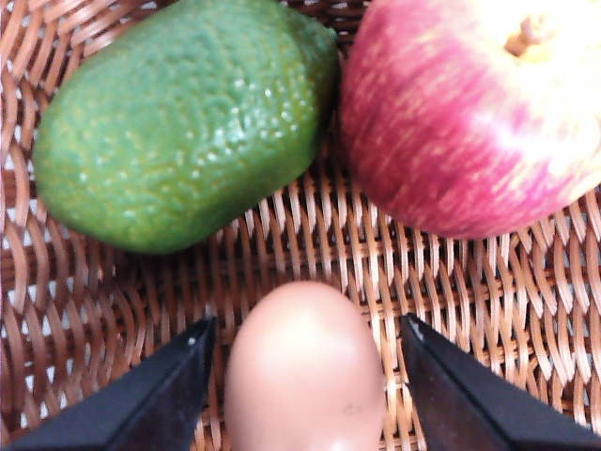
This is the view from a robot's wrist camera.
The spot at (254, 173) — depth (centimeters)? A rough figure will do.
10 centimeters
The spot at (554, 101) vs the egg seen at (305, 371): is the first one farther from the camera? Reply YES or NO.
NO
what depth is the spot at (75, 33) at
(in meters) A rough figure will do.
0.13 meters
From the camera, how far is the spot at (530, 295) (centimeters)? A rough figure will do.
14 centimeters
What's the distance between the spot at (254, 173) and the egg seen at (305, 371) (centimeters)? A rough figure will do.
5 centimeters
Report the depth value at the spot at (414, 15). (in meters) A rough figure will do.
0.08 meters
